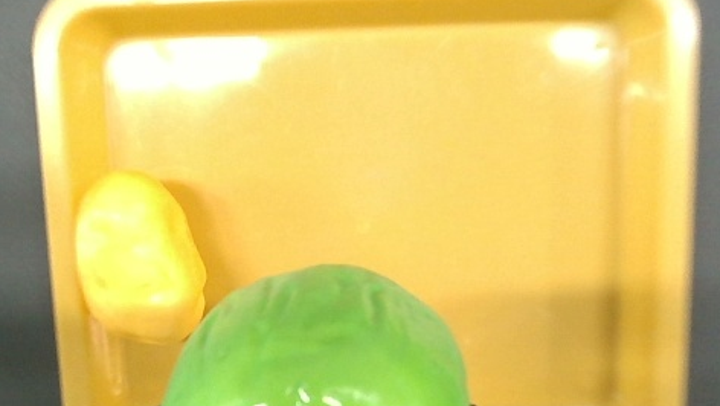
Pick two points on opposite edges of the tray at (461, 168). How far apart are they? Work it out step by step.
Real size ≈ 33.1 cm
Edge pixels: (46, 215), (693, 215)
Size in pixels = 693 − 46 = 647 px
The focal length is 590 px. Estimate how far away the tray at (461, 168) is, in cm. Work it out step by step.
Distance = focal length × real size / size in pixels = 590 × 33.1 / 647 = 30.2 cm
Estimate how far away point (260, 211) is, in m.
0.331
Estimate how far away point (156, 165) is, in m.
0.330
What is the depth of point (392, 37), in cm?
31.9
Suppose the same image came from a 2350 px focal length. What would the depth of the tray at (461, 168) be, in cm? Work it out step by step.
Distance = focal length × real size / size in pixels = 2350 × 33.1 / 647 = 120.2 cm
